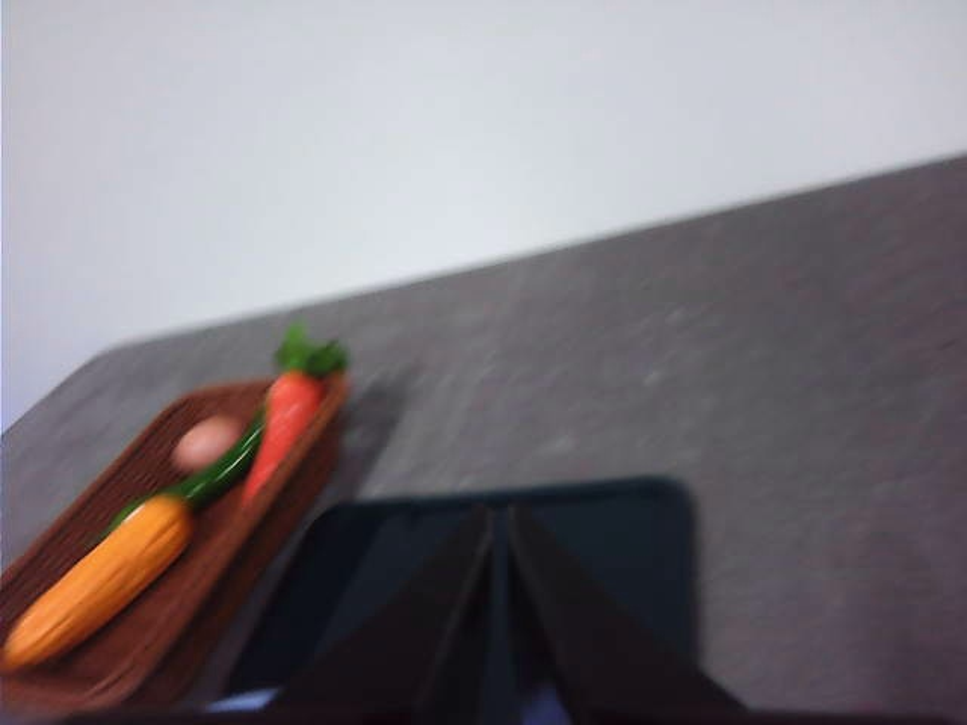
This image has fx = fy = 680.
[request] side-to-side offset of the carrot located at (293, 399) from fingertips
A) left: 0.149 meters
B) right: 0.149 meters
[reply] A
[request] How far ahead of the fingertips is the carrot located at (293, 399), measured along the gripper's pointing direction?
A) 0.075 meters
B) 0.163 meters
C) 0.356 meters
[reply] C
